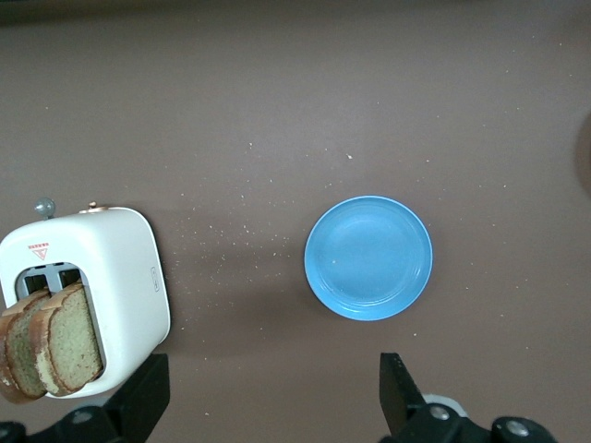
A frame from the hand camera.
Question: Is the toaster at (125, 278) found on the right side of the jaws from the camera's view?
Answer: Nope.

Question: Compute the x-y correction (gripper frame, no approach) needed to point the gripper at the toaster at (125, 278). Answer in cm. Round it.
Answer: The sideways and vertical offset from the gripper's axis to the toaster at (125, 278) is 21 cm to the left and 3 cm down.

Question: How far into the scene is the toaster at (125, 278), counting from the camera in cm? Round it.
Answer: In camera coordinates, the toaster at (125, 278) has a depth of 45 cm.

